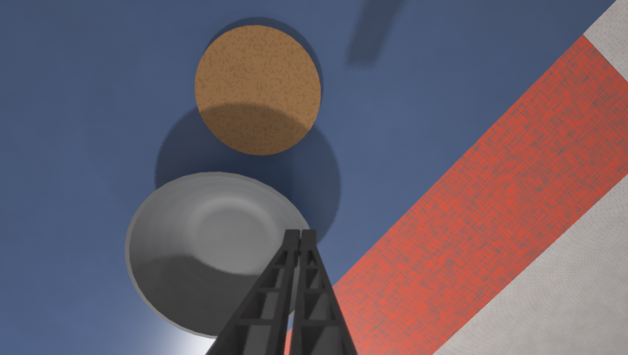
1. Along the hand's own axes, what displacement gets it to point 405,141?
You'd move 7.6 cm to the right, 4.3 cm up and 7.5 cm forward.
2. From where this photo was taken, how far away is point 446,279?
Depth: 26.8 cm.
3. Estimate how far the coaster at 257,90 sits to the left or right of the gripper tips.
Looks like 3.4 cm to the left.
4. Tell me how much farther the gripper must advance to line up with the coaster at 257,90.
About 6.6 cm, forward only.
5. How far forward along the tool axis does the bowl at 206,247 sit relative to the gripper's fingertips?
6.5 cm more.
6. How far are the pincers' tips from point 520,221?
Something like 19.7 cm.
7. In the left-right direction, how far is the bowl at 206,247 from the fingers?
Estimate: 8.2 cm to the left.
